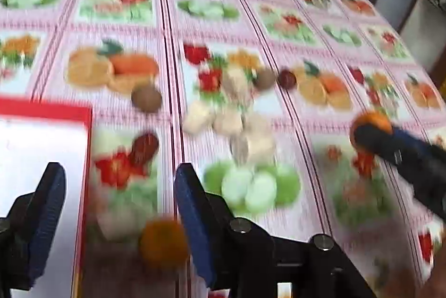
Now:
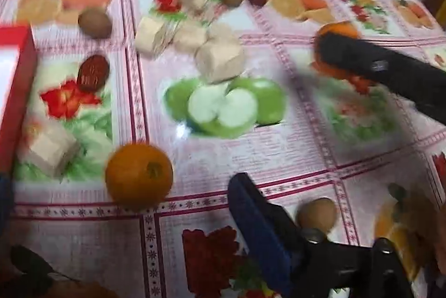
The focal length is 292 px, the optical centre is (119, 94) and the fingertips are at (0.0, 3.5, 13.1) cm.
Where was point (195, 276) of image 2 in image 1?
out of view
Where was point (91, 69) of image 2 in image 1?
[144, 147]
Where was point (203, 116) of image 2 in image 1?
[233, 195]
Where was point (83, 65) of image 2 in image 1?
[137, 142]
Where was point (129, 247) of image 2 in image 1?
out of view
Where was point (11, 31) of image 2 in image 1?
[71, 109]
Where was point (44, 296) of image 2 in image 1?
out of view
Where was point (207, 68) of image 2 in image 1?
[242, 155]
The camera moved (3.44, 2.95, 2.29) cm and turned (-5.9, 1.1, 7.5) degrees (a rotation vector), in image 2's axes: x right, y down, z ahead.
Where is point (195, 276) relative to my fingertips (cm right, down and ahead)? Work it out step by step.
Same point in image 1: out of view, so can't triangulate
Depth by eye: about 11.6 cm
Right of the camera: about 3.6 cm
Down from the camera: about 8.7 cm
From the fingertips = (right, down, depth) - fingertips = (3.6, 8.7, 11.6) - (0.0, 3.5, 13.1) = (3.6, 5.2, -1.5) cm
Is that point where the fingertips would close? no
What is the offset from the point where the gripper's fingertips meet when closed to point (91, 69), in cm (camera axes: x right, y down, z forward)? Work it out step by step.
Same point in image 1: (144, 147)
Lens distortion: small
Without the rotation = (144, 147) rotated by (5.9, -1.1, -7.5) degrees = (143, 113)
Shift in x = 143 - 91 = 52 px
Pixels from centre = 143 - 119 = 24 px
Depth = (focal length * move right - pixels from centre * move ahead) / shift = (292 * 3.44 - 24 * 2.29) / 52 = (1004.48 - 54.96) / 52 = 949.52 / 52 = 18.3 cm
Right of the camera = (x - centre x) * depth / focal length = (91 - 119) * 18.3 / 292 = -1.8 cm
Down from the camera = (y - centre y) * depth / focal length = (69 - 94) * 18.3 / 292 = -1.6 cm
From the fingertips = (right, down, depth) - fingertips = (-1.8, -1.6, 18.3) - (0.0, 3.5, 13.1) = (-1.8, -5.1, 5.2) cm
Is that point where the fingertips would close? no
